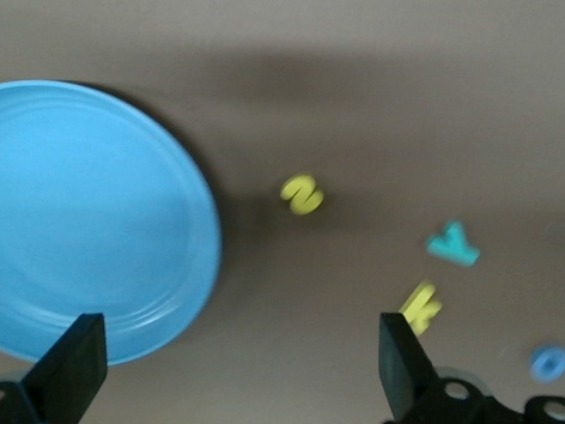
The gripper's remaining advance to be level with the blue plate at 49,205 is 0.13 meters.
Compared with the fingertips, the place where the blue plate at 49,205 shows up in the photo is higher.
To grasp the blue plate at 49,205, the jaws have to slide left.
